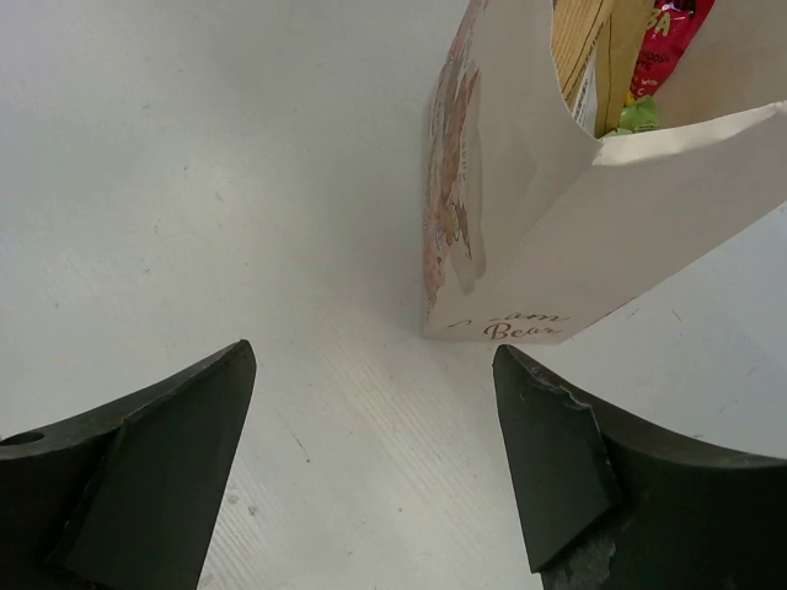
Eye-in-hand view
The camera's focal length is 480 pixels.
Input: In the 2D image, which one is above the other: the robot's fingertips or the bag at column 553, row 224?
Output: The bag at column 553, row 224
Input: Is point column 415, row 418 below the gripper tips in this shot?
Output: Yes
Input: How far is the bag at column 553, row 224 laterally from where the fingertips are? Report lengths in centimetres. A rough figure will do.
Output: 6 to the right
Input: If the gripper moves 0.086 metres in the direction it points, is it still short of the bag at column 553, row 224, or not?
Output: No
